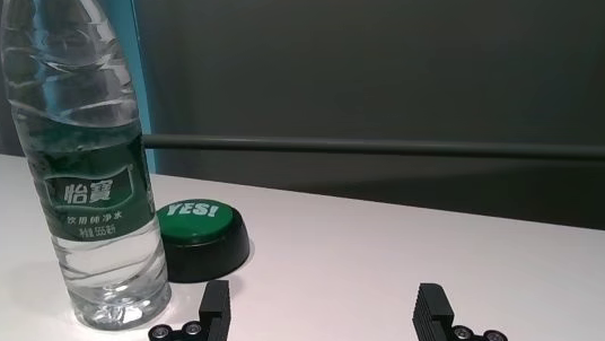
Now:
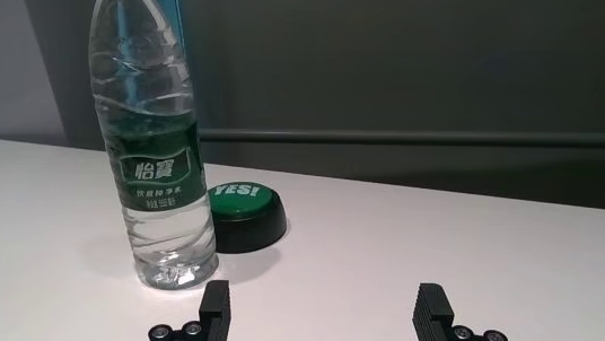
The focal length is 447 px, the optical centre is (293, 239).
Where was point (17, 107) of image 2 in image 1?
out of view
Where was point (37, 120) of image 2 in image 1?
out of view
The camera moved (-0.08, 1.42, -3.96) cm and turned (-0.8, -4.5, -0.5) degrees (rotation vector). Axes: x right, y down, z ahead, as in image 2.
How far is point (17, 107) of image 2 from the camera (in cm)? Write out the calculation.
In image 1: out of view, so can't triangulate
Estimated depth ≈ 63.1 cm
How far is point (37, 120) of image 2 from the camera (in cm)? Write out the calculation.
In image 1: out of view, so can't triangulate
Estimated depth ≈ 63.7 cm
